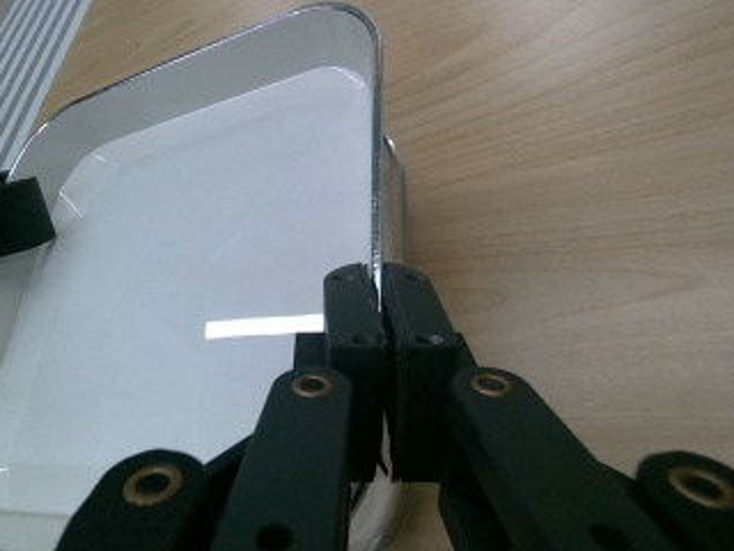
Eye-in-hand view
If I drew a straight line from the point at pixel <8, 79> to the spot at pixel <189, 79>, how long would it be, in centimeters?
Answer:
35.7
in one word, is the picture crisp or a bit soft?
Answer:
soft
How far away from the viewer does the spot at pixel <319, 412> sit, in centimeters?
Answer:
6.3
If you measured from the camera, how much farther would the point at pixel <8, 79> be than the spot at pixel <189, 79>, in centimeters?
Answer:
23.4
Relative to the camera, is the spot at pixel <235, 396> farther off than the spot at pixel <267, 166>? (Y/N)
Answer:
N.
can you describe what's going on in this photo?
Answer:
a black gripper is pinching the edge of a clear, rounded-corner container with a whitish bottom. the container is on a light wood-grain surface, with another black object at its far left side and something striped in the top left corner.
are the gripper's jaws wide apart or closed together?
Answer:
they're closed together, pinching the rim of the clear container.
